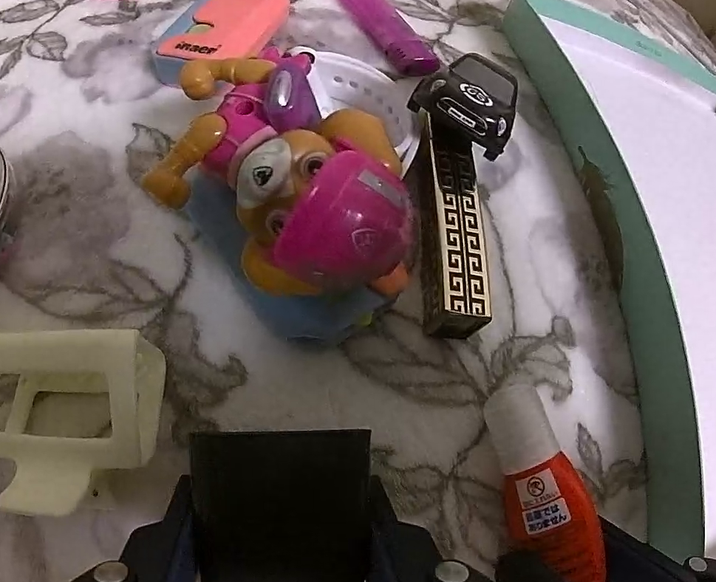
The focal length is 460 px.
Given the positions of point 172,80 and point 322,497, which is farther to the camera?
point 172,80

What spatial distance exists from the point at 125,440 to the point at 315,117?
0.301 ft

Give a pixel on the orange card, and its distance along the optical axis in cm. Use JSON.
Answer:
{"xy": [230, 24], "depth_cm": 16.0}

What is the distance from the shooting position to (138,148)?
15.2cm

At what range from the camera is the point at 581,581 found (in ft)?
0.33

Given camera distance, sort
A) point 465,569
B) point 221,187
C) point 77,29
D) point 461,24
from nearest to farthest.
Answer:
point 465,569
point 221,187
point 77,29
point 461,24

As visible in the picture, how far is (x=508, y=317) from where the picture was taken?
15.1 cm

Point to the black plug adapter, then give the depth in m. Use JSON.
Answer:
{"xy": [284, 534], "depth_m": 0.087}

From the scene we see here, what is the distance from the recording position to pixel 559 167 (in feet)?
0.61

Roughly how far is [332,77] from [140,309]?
0.375ft

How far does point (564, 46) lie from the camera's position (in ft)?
0.75

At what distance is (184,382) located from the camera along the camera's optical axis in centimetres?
12.3

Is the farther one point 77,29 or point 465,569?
point 77,29

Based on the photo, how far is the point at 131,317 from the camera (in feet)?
0.42

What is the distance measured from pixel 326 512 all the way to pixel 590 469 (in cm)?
10.2

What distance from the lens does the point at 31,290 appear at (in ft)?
0.41

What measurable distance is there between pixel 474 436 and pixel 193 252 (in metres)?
0.11

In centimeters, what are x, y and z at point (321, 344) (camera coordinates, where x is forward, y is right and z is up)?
(13.5, -1.1, -1.6)

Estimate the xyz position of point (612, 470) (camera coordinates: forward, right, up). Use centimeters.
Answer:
(13.9, 9.6, -5.9)
